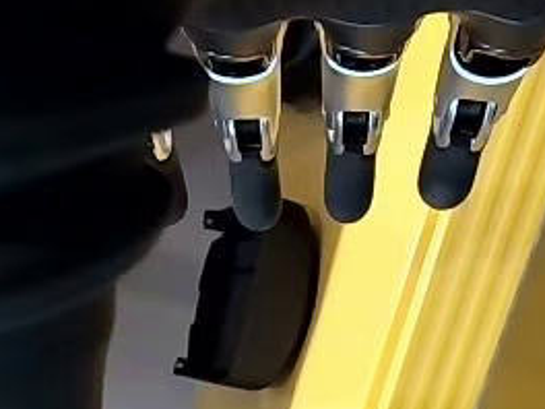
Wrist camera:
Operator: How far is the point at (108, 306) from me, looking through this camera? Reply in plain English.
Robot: Seen from the camera, the point at (108, 306) lies at a depth of 7.1 centimetres.
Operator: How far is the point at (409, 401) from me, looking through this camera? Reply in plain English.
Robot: Seen from the camera, the point at (409, 401) lies at a depth of 23.4 centimetres.
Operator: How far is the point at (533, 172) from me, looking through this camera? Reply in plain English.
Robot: Seen from the camera, the point at (533, 172) lies at a depth of 22.9 centimetres.
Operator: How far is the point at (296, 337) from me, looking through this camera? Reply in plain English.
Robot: Seen from the camera, the point at (296, 337) lies at a depth of 33.9 centimetres.
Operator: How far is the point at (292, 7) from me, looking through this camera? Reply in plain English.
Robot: Seen from the camera, the point at (292, 7) lies at a depth of 8.7 centimetres.
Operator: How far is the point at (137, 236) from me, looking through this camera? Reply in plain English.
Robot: Seen from the camera, the point at (137, 236) lies at a depth of 6.6 centimetres.
